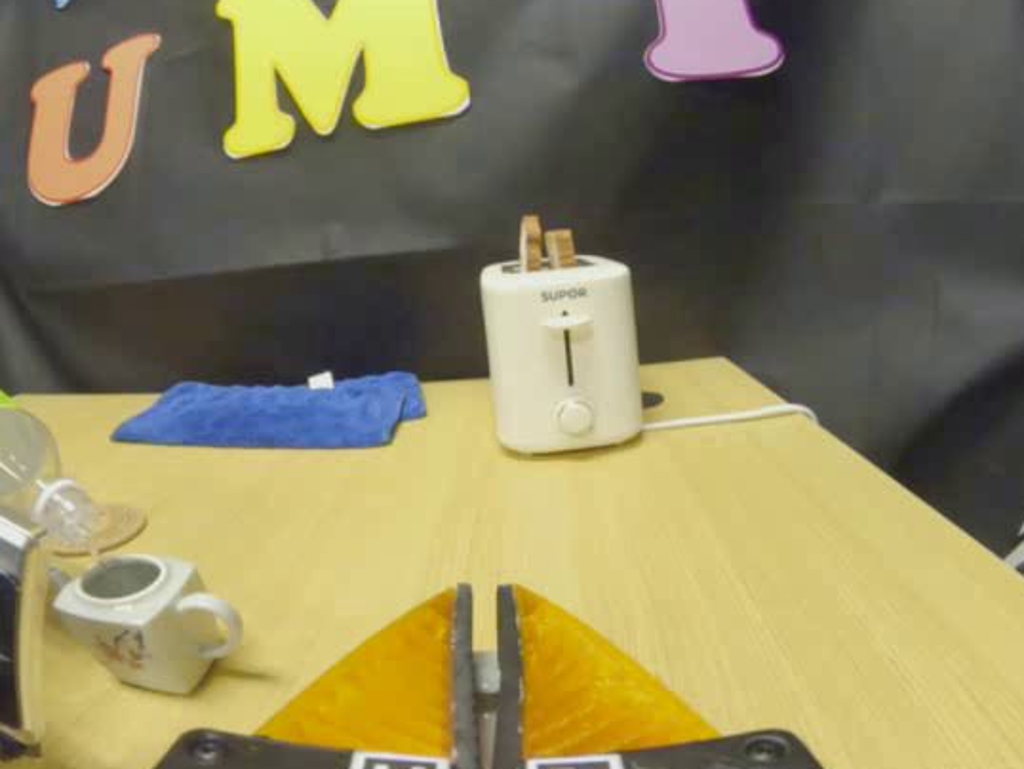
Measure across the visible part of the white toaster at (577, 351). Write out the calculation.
Real size ≈ 12.0 cm
Edges: (489, 361), (637, 345)
Size in the image = √((637 - 489)² + (361 - 345)²) = 149 px
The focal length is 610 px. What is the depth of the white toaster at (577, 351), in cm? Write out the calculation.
Distance = focal length × real size / size in the image = 610 × 12.0 / 149 = 49.1 cm
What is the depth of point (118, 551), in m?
0.339
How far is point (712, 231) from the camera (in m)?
0.654
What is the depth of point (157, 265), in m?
0.789
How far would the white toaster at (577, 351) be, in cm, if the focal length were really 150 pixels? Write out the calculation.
Distance = focal length × real size / size in the image = 150 × 12.0 / 149 = 12.1 cm
